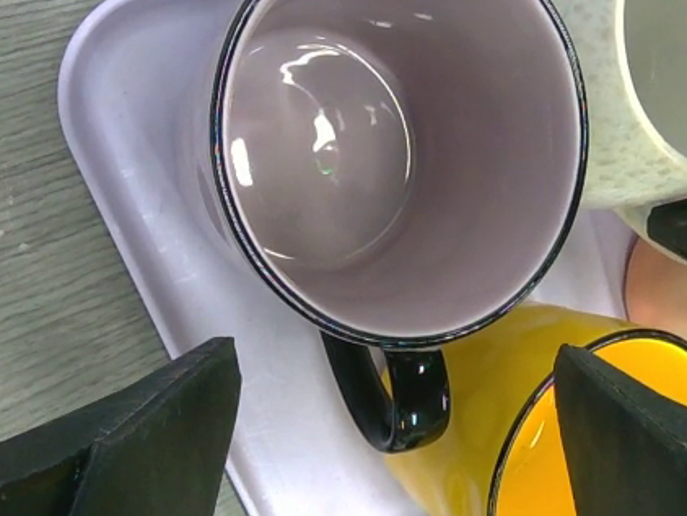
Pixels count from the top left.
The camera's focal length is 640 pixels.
Ranking pixel (376,142) and pixel (604,113) by distance from the camera, which comes out farther? Answer: pixel (376,142)
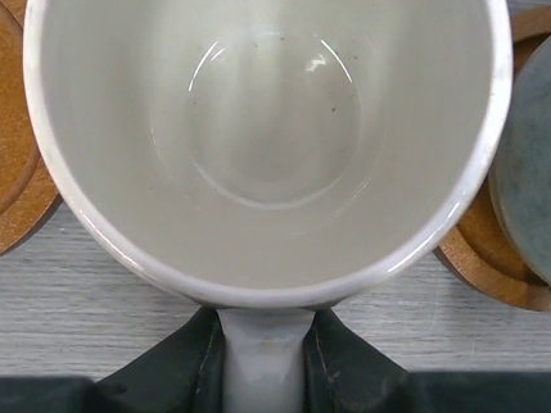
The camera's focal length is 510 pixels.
Ranking pixel (491,244) and pixel (333,184) by distance from the camera, which comes out farther? Answer: pixel (491,244)
